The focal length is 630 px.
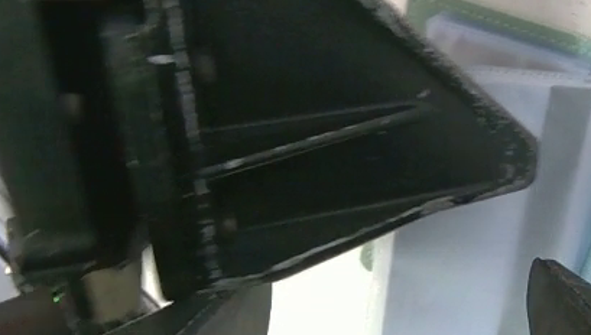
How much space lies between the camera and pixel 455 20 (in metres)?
0.19

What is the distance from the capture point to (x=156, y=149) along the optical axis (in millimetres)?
101

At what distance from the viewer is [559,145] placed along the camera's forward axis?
0.529 feet

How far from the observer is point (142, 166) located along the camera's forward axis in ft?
0.33

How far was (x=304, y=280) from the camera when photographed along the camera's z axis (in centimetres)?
28.0

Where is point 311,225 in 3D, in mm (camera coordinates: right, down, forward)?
(4, 11, 123)

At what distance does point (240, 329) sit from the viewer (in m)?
0.12

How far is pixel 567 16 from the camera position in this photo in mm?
162

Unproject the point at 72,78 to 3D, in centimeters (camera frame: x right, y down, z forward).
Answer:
(-3.2, -1.3, 9.9)

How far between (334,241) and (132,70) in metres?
0.05

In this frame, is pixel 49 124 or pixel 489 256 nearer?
pixel 49 124

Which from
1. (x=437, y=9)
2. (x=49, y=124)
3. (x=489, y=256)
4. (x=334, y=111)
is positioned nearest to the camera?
(x=49, y=124)

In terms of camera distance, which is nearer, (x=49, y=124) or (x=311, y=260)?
(x=49, y=124)

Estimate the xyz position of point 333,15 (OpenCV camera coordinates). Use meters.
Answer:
(0.007, -0.027, 0.113)

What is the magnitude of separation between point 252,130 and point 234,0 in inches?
0.88

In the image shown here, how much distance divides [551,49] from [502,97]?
2.3cm

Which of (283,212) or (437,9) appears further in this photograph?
(437,9)

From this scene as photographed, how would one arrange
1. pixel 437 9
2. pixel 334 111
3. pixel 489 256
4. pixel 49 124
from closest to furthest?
pixel 49 124 < pixel 334 111 < pixel 489 256 < pixel 437 9

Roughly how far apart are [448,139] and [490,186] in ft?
0.05

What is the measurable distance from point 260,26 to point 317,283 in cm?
18.0

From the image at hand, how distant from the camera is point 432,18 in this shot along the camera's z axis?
0.641ft

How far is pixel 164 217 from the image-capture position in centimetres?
10.6

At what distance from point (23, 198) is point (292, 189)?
0.147 feet
